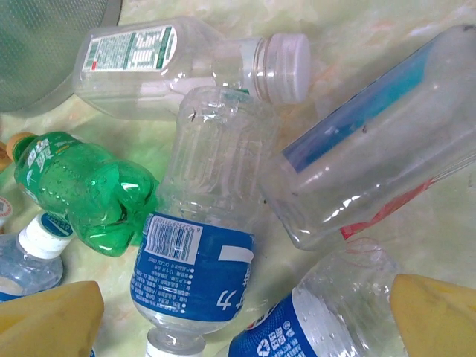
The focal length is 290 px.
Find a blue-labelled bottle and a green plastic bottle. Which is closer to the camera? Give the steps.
Blue-labelled bottle: at (404, 134), depth ≈ 12.0 cm
Green plastic bottle: at (103, 193), depth ≈ 17.2 cm
Compare the depths: 12.0 < 17.2
Answer: blue-labelled bottle
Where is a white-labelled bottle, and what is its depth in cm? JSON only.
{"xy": [136, 70], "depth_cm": 18.3}
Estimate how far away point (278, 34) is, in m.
0.17
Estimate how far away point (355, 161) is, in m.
0.12
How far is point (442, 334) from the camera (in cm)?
7.0
